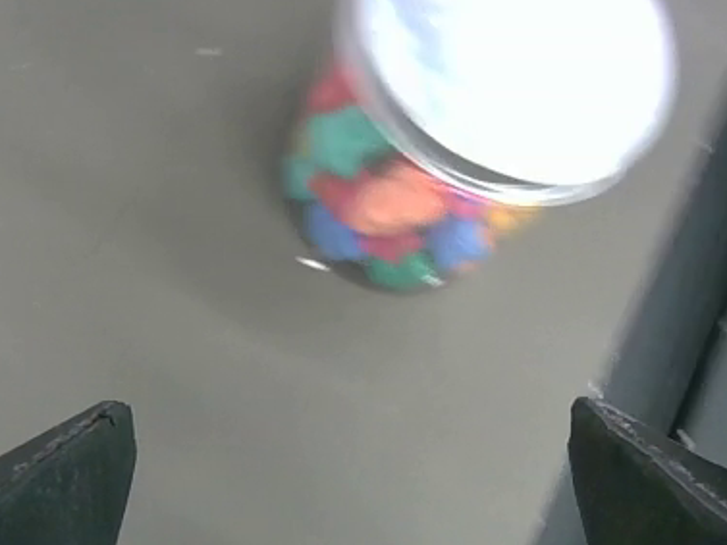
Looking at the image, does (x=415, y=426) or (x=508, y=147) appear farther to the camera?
(x=415, y=426)

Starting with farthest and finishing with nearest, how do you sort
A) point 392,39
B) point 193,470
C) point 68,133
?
point 68,133 → point 193,470 → point 392,39

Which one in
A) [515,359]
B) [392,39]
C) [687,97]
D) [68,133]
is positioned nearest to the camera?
[392,39]

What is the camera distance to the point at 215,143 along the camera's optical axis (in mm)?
272

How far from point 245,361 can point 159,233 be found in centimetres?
5.3

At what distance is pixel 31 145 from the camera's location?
0.829 ft

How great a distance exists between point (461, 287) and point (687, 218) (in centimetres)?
11.8

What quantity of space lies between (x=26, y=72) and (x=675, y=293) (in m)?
0.272

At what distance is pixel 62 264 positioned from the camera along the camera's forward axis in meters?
0.244

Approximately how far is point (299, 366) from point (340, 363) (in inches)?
0.57

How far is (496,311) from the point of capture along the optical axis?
28.6 cm

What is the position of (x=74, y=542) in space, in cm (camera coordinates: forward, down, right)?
(11.5, 4.3, -4.6)

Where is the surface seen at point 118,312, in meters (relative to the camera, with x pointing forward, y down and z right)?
(0.245, 0.013, -0.080)

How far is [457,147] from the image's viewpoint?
0.590ft

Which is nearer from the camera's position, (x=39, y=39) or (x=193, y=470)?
(x=193, y=470)

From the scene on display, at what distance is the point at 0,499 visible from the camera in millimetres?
93

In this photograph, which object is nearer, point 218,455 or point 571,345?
point 218,455

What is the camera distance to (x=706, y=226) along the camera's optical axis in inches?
13.59

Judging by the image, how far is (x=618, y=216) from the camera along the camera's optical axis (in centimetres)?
31.5

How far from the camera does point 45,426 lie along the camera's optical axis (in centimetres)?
22.8

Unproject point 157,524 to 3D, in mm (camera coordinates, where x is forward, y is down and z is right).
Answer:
(229, 79, -64)

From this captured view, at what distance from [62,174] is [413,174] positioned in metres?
0.120

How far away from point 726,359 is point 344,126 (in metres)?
0.193
